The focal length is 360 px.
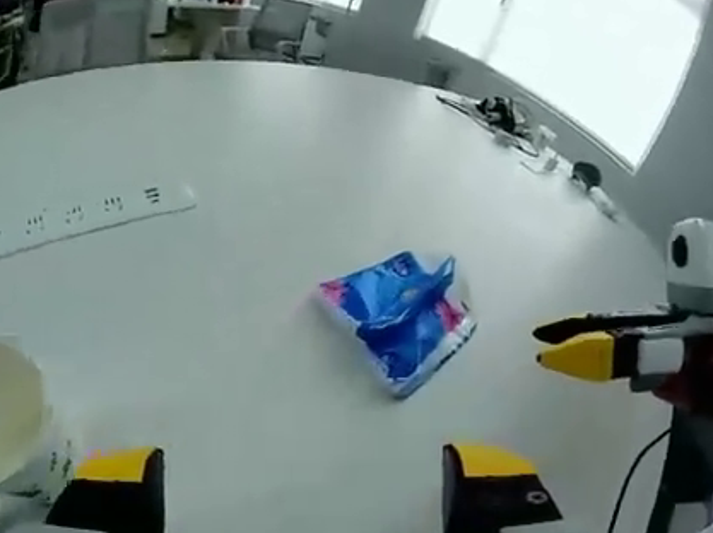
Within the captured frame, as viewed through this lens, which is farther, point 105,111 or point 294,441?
point 105,111

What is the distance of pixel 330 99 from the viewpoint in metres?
0.716

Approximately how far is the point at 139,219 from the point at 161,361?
15.4 centimetres

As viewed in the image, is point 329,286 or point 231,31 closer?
point 329,286

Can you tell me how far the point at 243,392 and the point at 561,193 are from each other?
0.971 meters

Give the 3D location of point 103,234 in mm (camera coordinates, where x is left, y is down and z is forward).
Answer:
(220, -32, 260)

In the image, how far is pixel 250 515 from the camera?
0.158 meters

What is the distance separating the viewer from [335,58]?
2.780m

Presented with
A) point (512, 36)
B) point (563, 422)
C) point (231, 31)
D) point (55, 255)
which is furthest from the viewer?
point (231, 31)

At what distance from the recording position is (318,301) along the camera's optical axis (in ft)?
0.953

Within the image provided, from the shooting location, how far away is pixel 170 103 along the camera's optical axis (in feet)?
1.622

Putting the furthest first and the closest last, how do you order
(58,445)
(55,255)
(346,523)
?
(55,255) > (346,523) > (58,445)

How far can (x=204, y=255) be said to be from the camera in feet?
0.931

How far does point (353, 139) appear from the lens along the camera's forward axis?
22.53 inches

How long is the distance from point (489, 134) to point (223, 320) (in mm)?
1053

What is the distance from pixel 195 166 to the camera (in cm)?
37.7

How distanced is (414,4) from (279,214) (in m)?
2.623

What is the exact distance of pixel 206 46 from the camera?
2712 mm

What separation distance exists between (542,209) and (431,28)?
2.202 meters

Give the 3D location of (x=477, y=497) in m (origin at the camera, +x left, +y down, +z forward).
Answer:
(-0.034, 0.058, 0.076)

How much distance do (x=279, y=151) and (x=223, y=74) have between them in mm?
386

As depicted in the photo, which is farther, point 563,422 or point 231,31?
point 231,31

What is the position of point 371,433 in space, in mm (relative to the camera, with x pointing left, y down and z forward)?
(-13, 110, 222)
